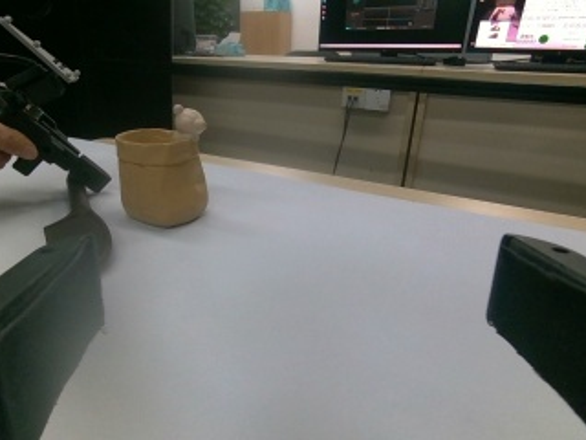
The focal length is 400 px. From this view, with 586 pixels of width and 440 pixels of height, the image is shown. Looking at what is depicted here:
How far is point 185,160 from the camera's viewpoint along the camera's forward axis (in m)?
0.35

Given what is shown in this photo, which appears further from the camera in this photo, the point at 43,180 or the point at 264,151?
the point at 264,151

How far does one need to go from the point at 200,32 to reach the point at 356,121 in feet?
4.12

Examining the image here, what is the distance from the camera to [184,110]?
14.03 inches

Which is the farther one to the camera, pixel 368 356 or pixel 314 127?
pixel 314 127

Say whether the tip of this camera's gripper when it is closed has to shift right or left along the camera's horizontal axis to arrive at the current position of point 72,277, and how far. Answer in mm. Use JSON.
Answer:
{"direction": "left", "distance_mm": 39}

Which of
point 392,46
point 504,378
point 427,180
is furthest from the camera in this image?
point 392,46

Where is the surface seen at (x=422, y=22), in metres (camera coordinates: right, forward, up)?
(0.501, 1.600, 0.771)

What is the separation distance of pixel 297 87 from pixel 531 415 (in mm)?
1472

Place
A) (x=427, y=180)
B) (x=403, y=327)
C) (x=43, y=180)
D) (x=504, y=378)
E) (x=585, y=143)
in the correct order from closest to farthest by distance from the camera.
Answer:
(x=504, y=378) < (x=403, y=327) < (x=43, y=180) < (x=585, y=143) < (x=427, y=180)

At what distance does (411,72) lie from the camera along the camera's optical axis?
1.34 metres

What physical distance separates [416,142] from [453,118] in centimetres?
13.9

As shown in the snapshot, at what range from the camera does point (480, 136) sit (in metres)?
1.40

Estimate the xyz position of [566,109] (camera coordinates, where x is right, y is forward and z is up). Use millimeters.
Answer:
(825, 1276, 336)

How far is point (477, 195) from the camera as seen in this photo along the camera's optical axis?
1.47 meters

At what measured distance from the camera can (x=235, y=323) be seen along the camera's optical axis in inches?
9.72

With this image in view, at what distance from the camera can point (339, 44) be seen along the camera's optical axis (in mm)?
1759

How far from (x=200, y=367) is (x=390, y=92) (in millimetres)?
1357

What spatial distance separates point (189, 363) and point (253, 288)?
80 mm

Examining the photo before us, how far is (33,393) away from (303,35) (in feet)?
7.62

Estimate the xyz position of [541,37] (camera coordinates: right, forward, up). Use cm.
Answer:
(85.4, 144.9, 63.1)

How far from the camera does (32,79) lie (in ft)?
1.16

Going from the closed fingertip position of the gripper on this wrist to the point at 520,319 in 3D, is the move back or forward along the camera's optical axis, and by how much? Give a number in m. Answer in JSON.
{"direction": "back", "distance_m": 0.025}

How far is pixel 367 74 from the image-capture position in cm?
140.4

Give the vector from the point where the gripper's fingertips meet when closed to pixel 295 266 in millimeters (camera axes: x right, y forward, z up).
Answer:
(3, 200, -30)

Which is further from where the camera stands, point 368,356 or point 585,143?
point 585,143

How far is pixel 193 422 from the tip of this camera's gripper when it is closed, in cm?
12.1
